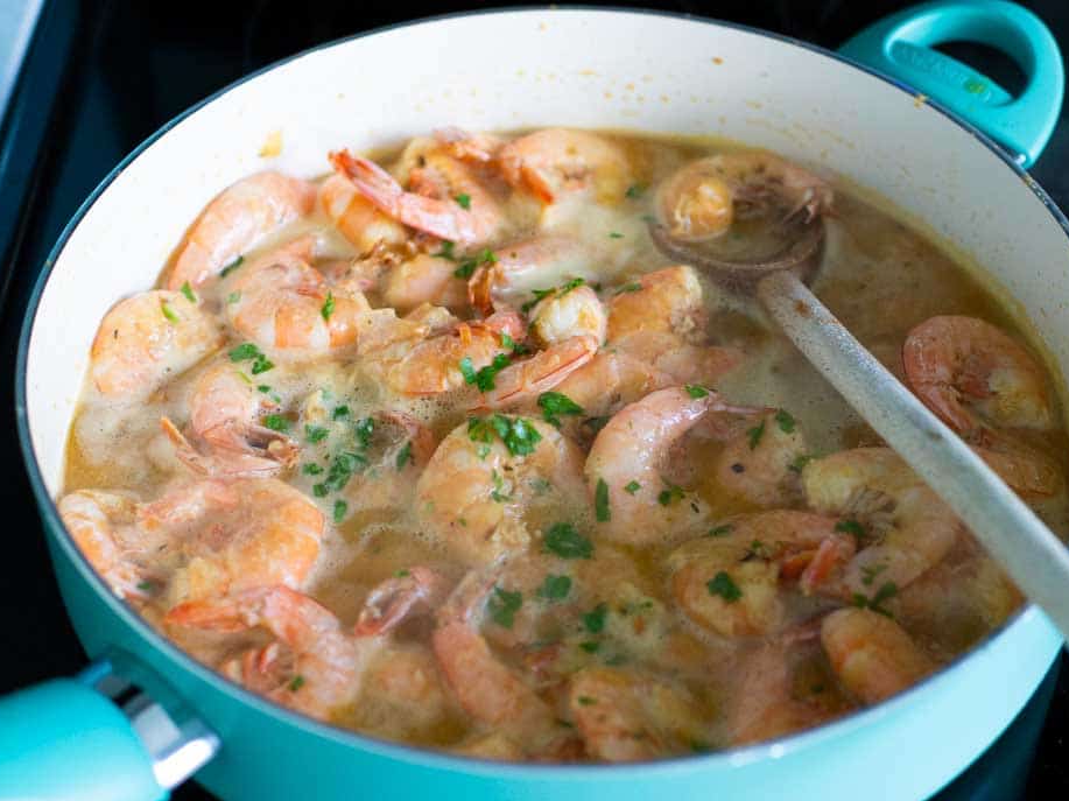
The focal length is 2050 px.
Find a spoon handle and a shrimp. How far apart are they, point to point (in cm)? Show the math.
Spoon handle: at (1026, 559), depth ≈ 48.9 cm
Shrimp: at (293, 651), depth ≈ 54.3 cm
Gap across the image ≈ 18.6 cm
Depth gap = 54.3 - 48.9 = 5.4 cm
Total distance = √(gap across the image² + depth gap²) = √(18.6² + 5.4²) = 19.4 cm
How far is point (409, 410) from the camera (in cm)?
62.9
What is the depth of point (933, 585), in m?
0.560
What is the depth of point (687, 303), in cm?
65.2
